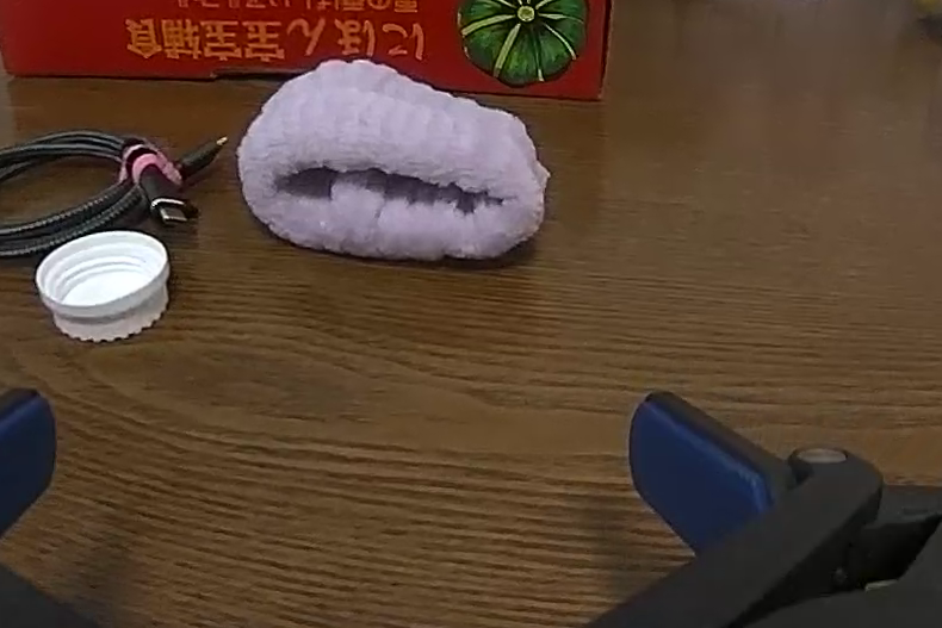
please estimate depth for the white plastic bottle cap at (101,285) 258 mm
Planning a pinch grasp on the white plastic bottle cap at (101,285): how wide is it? 39 mm
